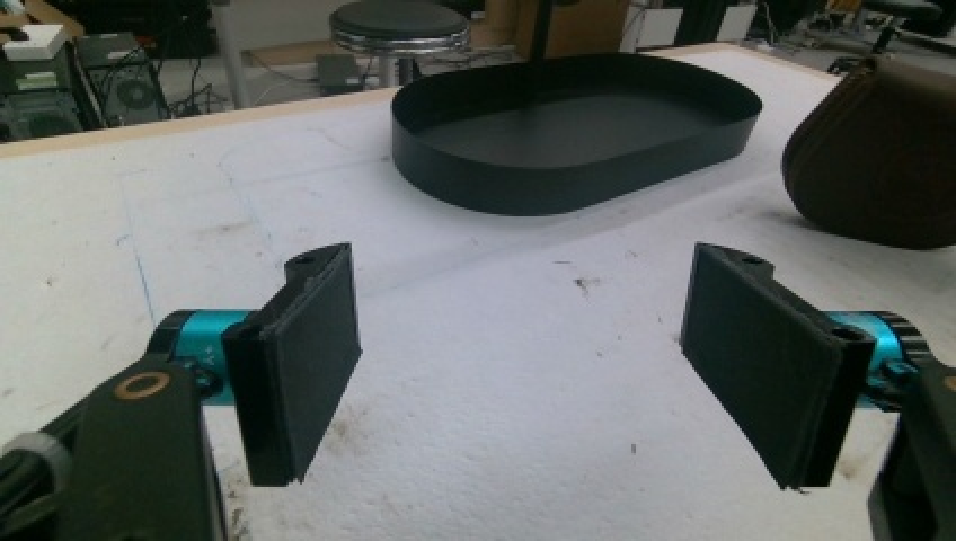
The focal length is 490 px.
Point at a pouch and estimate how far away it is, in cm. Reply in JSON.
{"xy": [884, 158], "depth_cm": 25.3}
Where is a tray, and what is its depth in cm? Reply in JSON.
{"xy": [576, 136], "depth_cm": 36.8}
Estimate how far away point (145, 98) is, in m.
1.362
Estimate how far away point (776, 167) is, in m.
0.352
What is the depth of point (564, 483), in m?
0.158
